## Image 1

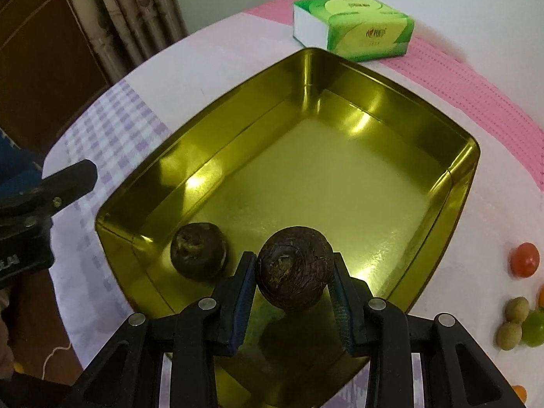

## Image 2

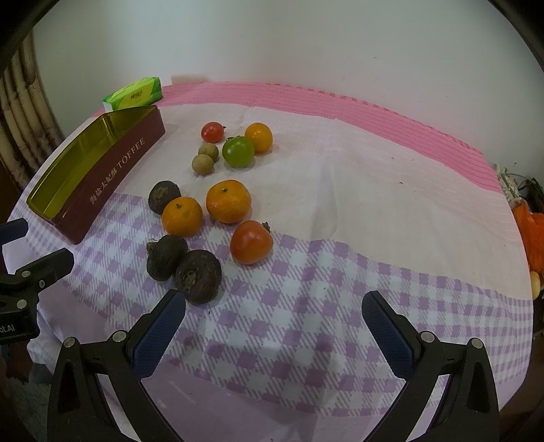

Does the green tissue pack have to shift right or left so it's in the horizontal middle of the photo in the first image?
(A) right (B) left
(B) left
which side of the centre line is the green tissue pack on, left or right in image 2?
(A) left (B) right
(A) left
